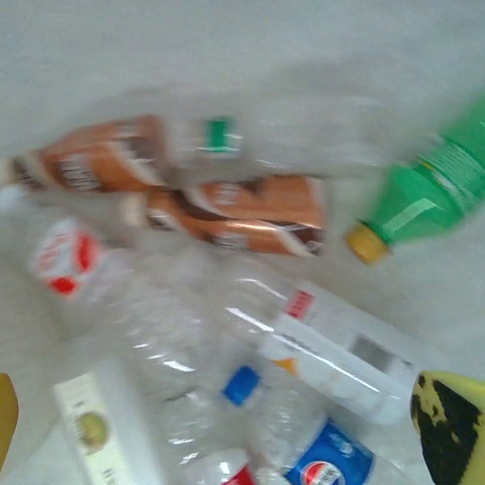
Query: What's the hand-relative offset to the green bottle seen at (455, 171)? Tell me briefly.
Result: About 15.9cm right, 0.2cm up and 18.3cm forward.
